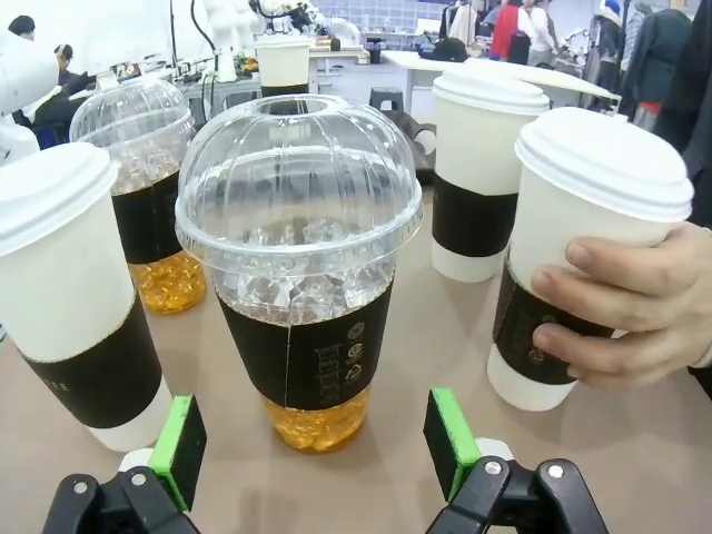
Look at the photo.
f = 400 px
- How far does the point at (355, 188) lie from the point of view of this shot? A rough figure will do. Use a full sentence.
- In this image, the depth of the point at (355, 188) is roughly 12 centimeters.
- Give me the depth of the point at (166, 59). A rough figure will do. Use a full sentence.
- The point at (166, 59) is at a depth of 197 centimeters.
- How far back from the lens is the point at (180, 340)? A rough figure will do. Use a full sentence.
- The distance from the camera to the point at (180, 340) comes out to 28 centimeters.
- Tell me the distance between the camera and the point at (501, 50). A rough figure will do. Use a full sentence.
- The z-distance from the camera to the point at (501, 50) is 465 centimeters.
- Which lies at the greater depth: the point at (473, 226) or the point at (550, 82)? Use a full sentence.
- Between the point at (473, 226) and the point at (550, 82), the greater distance from the camera belongs to the point at (550, 82).
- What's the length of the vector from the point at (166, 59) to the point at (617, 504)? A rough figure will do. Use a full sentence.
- Measured point to point, the point at (166, 59) and the point at (617, 504) are 264 centimeters apart.
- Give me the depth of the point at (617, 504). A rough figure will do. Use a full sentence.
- The point at (617, 504) appears at a camera distance of 17 centimeters.
